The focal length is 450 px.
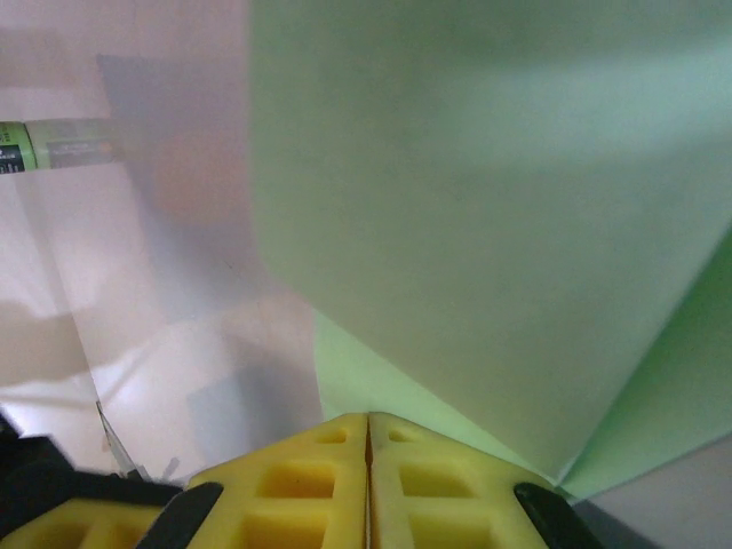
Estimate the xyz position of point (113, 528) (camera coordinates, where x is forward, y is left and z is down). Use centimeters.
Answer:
(9.1, 5.1, 5.2)

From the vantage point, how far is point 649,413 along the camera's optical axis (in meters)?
0.052

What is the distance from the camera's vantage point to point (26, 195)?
0.588 m

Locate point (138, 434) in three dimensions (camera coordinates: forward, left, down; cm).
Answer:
(41.4, 20.9, 14.8)

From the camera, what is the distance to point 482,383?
71mm

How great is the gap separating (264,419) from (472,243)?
110mm

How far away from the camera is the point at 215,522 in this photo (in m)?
0.055

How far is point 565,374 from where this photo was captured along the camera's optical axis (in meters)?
0.060

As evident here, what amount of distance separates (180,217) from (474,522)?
0.461ft

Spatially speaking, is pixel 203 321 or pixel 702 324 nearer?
pixel 702 324

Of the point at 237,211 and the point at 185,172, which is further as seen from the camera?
the point at 185,172

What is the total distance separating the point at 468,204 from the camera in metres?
0.065

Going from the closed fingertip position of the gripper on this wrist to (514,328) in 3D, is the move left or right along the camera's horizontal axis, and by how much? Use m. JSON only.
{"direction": "right", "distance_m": 0.020}

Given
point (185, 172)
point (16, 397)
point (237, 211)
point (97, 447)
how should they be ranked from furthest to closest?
1. point (97, 447)
2. point (16, 397)
3. point (185, 172)
4. point (237, 211)

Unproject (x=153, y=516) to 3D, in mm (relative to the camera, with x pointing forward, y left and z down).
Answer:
(94, 45, 51)

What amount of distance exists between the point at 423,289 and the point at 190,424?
20.6 centimetres

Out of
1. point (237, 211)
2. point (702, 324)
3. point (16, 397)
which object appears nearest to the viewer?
point (702, 324)

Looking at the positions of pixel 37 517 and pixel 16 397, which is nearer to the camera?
pixel 37 517

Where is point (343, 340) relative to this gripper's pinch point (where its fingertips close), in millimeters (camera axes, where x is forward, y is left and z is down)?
(3, 6, -19)

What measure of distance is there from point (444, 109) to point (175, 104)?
0.105 metres

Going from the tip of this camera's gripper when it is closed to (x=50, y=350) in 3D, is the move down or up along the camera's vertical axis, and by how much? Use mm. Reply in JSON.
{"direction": "down", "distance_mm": 72}

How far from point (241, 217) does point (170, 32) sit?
0.188 feet

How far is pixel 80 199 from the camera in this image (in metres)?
0.318

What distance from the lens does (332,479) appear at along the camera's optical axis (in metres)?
0.071

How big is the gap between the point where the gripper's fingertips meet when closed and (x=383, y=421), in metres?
0.011

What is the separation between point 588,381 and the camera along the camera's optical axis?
2.26 inches

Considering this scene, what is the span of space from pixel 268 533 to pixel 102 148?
22.5 centimetres
